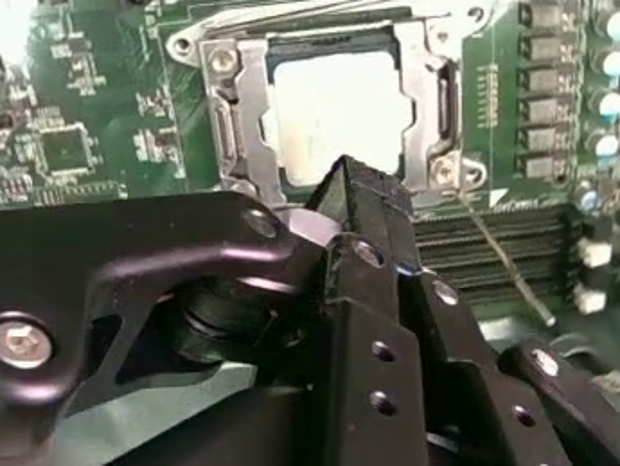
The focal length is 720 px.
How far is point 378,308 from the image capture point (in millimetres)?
113

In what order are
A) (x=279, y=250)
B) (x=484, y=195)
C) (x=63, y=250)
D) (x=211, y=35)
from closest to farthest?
(x=63, y=250)
(x=279, y=250)
(x=211, y=35)
(x=484, y=195)

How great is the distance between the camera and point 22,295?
7.7 centimetres

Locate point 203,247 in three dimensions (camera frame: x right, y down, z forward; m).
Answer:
(-0.015, 0.002, 0.103)

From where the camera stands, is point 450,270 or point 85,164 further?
point 450,270

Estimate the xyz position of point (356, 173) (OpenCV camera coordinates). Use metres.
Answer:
(0.011, -0.014, 0.163)

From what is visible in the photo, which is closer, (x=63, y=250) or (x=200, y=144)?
(x=63, y=250)

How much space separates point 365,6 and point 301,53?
0.083 feet

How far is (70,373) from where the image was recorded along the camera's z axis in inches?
2.84

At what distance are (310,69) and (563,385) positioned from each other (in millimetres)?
144

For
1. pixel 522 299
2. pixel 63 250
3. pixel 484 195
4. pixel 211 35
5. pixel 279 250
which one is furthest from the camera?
pixel 522 299

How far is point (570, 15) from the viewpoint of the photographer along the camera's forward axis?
0.235 m

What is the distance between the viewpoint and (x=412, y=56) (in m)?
0.231

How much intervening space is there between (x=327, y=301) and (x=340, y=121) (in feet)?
0.453

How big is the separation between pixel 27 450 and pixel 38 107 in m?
0.189

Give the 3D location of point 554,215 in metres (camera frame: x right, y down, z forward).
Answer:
(0.091, -0.007, 0.266)

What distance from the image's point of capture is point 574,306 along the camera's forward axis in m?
0.287

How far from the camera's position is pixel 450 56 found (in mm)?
234

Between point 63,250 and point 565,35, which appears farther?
point 565,35

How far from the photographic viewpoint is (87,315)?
0.080 meters

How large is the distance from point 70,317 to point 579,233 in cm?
22.1

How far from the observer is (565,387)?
0.116m

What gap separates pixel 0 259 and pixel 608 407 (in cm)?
9.5
